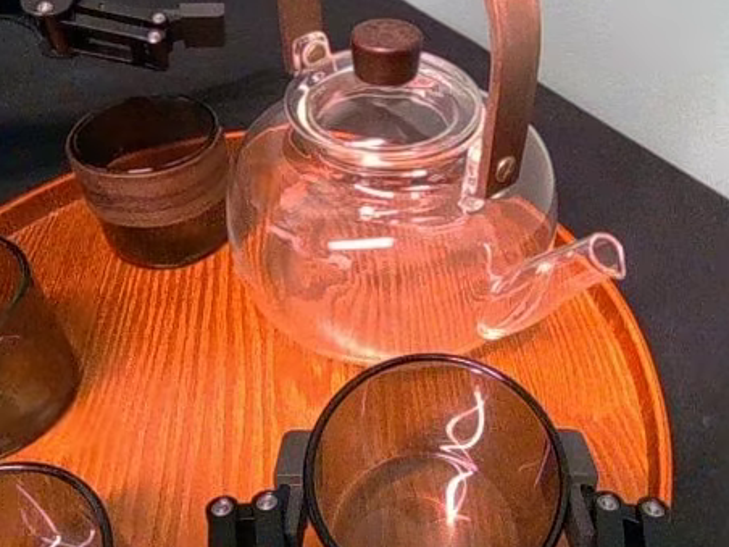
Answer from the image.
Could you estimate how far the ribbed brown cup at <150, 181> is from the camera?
about 0.285 meters
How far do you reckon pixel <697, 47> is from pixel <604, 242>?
about 0.212 meters
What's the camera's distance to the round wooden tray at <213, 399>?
about 0.266 meters
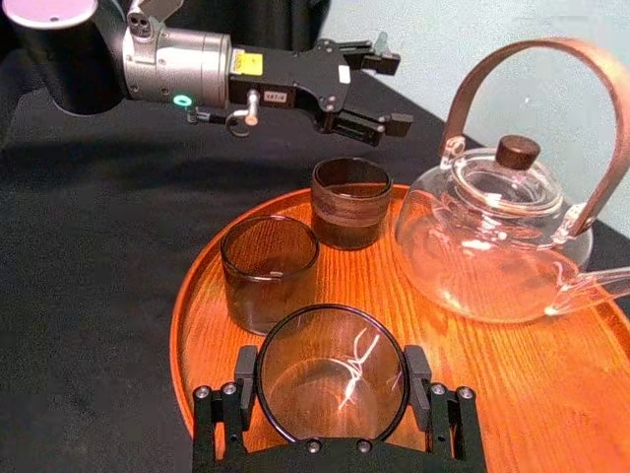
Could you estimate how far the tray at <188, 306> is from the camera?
about 0.293 meters
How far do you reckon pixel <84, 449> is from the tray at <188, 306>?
about 0.108 meters
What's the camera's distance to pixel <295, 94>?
about 0.320 meters
